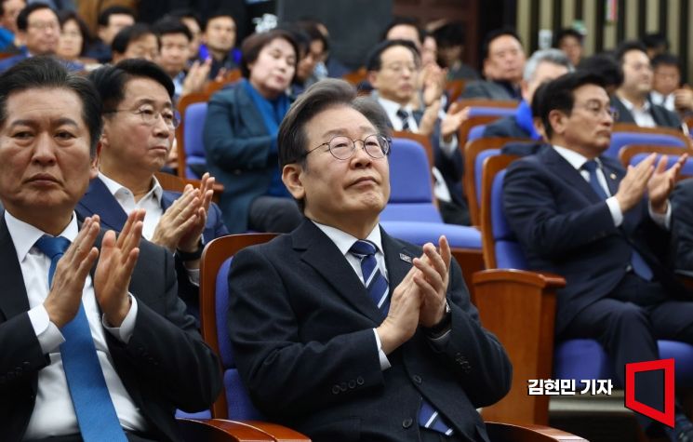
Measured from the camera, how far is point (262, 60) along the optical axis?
895 cm

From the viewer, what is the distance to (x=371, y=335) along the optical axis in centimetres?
408

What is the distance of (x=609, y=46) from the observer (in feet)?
60.4

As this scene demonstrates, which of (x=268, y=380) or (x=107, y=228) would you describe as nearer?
(x=268, y=380)

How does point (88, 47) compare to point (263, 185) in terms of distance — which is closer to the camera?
point (263, 185)

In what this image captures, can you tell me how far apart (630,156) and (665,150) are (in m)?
0.26

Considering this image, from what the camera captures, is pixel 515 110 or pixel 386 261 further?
pixel 515 110

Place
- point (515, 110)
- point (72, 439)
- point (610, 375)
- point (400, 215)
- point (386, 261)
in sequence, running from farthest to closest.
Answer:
point (515, 110) → point (400, 215) → point (610, 375) → point (386, 261) → point (72, 439)

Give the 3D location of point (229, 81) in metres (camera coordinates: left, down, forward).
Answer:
(0.64, -0.76, 12.54)

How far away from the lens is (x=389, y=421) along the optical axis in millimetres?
4020

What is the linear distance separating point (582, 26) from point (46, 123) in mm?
14522

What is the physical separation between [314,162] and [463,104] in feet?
21.3

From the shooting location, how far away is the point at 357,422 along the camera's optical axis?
4004 millimetres

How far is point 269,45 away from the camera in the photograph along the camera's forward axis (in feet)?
29.6

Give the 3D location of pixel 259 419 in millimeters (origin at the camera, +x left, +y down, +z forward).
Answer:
(161, 369, 4285)

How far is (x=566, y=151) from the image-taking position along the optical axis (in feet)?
22.9

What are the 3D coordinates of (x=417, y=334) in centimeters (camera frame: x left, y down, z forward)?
(-13, 21, 428)

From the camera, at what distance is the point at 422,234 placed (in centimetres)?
706

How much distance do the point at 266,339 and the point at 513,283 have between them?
6.94ft

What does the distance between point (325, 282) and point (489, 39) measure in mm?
9583

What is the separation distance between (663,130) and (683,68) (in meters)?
10.1

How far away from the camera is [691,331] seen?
6.23 m

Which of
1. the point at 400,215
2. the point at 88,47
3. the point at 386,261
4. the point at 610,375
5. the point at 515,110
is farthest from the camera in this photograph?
the point at 88,47
